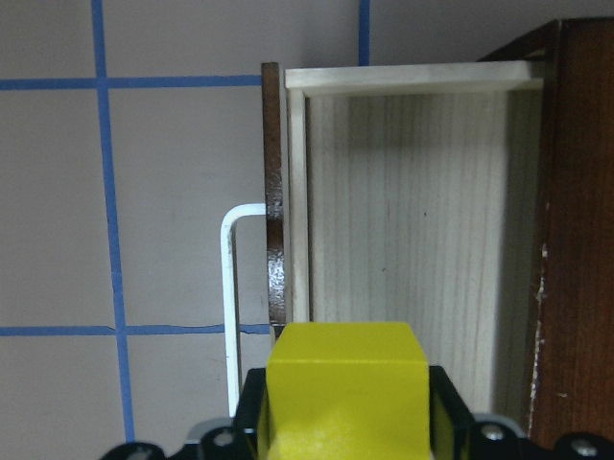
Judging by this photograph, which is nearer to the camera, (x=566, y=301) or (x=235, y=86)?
(x=566, y=301)

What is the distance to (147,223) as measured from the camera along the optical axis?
430 millimetres

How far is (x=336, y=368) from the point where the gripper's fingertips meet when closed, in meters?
0.03

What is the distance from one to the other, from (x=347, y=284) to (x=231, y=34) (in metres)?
0.25

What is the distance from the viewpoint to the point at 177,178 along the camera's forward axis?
16.65 inches

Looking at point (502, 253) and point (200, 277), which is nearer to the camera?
point (502, 253)

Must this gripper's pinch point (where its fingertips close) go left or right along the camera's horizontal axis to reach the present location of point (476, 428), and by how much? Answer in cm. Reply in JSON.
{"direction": "right", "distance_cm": 3.0}

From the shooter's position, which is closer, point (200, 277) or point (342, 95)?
point (342, 95)

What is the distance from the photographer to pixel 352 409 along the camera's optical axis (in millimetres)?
140

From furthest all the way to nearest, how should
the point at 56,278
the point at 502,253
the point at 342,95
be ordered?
the point at 56,278 > the point at 502,253 > the point at 342,95

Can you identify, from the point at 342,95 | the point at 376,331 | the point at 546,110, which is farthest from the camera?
the point at 342,95

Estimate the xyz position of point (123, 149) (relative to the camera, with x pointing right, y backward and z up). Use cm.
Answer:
(-17.5, -41.7, 7.8)

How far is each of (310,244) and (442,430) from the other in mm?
186

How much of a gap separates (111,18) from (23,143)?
0.14m

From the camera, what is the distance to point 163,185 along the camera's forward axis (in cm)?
42.4

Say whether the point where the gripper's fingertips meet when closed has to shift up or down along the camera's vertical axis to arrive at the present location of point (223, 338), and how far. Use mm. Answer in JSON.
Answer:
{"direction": "down", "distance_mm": 51}

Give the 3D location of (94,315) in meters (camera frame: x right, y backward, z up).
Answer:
(-0.215, -0.444, -0.084)

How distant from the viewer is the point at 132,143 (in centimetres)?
41.7

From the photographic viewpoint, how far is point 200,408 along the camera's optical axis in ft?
1.52

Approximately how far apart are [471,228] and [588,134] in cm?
10.7

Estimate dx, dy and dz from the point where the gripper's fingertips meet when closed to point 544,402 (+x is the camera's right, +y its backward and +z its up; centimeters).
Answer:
(11.1, -7.2, -3.2)

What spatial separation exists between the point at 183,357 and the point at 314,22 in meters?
0.35

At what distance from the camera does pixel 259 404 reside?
0.13m

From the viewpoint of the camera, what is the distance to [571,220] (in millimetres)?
218

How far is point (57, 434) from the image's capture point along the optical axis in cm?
46.5

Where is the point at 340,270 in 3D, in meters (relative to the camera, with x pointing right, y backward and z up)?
(0.021, -0.311, -0.027)

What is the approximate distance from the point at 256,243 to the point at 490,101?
24.3 cm
